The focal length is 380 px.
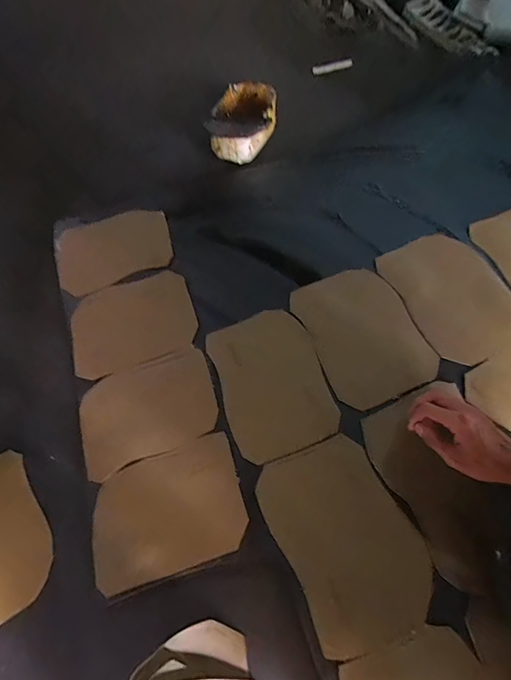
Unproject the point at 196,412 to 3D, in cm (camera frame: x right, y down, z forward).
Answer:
(-10.5, 12.8, 68.1)

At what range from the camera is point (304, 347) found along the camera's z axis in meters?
0.624

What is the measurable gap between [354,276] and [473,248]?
218mm

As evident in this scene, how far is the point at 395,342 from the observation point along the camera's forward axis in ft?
2.194

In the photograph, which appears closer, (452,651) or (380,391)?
(452,651)

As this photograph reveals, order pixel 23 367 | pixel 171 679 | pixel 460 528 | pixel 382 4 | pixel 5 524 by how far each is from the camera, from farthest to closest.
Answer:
pixel 382 4, pixel 23 367, pixel 5 524, pixel 460 528, pixel 171 679

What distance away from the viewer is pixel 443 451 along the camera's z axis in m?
0.520

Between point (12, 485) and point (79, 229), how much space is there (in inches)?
19.77

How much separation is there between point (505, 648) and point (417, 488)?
0.193 m

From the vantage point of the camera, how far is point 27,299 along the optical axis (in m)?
0.872

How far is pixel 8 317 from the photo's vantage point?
85.6cm

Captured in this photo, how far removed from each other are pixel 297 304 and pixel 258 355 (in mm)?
133

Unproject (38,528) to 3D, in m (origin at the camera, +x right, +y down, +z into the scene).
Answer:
(-0.354, 0.308, 0.628)

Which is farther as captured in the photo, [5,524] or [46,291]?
[46,291]

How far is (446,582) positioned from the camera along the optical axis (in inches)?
19.29

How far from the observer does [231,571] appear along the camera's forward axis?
51.7cm

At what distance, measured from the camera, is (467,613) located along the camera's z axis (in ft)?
1.554

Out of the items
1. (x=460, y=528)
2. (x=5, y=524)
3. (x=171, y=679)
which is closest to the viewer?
(x=171, y=679)

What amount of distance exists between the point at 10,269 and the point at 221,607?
31.54 inches

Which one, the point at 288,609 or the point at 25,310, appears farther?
the point at 25,310

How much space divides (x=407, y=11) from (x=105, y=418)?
1.540m

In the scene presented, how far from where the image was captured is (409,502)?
537 millimetres

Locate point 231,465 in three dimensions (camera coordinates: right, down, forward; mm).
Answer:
(-36, 188, 575)
